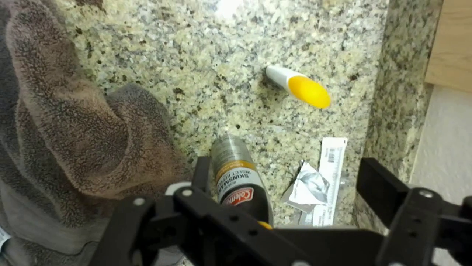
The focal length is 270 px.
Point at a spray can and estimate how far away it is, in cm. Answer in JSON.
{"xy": [241, 192], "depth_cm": 25.1}
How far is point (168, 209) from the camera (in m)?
0.113
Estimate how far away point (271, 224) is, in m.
0.236
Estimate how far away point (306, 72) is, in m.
0.358
